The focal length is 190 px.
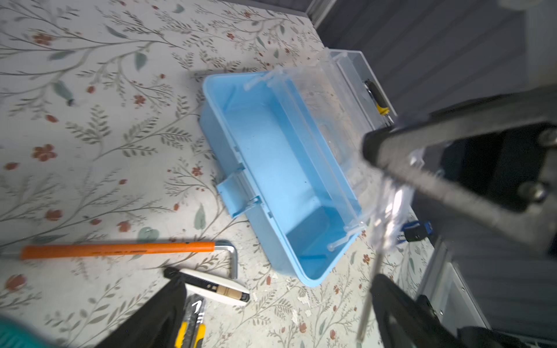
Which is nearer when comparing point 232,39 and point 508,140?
point 508,140

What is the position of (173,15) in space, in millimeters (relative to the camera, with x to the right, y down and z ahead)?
(-176, -248, 327)

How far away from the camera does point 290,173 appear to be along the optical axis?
347mm

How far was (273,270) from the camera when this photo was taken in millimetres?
278

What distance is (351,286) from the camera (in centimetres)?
34.2

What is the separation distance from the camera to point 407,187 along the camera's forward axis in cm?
10.5

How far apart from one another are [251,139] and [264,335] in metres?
0.257

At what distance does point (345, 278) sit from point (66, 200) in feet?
1.270

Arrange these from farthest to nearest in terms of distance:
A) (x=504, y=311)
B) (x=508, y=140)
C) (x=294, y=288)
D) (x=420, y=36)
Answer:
(x=504, y=311) → (x=420, y=36) → (x=294, y=288) → (x=508, y=140)

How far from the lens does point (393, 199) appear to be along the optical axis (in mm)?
108

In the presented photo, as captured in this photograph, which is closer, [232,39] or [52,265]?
[52,265]

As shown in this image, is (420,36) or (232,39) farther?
(420,36)

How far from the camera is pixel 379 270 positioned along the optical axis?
38.8 centimetres

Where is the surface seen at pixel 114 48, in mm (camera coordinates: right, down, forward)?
(-220, -156, 261)

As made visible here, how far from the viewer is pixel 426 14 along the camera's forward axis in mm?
442

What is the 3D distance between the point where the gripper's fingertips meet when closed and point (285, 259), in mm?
153

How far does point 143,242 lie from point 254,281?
139mm

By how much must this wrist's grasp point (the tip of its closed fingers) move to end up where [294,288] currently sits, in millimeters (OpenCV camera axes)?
(24, 106, 192)

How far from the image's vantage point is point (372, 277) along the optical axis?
37.4 centimetres

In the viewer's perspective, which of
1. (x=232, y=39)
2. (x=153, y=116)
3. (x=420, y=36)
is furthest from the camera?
(x=420, y=36)

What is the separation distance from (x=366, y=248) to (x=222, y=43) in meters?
0.463

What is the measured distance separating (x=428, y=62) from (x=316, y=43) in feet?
0.915

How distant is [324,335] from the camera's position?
28.8 centimetres

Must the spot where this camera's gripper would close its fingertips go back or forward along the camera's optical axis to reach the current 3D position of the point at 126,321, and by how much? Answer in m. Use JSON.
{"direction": "back", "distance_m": 0.028}

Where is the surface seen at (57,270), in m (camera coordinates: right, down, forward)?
(-0.199, 0.081, 0.175)

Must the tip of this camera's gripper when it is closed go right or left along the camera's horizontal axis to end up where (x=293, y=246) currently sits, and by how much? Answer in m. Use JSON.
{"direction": "right", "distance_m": 0.023}

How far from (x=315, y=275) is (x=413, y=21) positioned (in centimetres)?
57.5
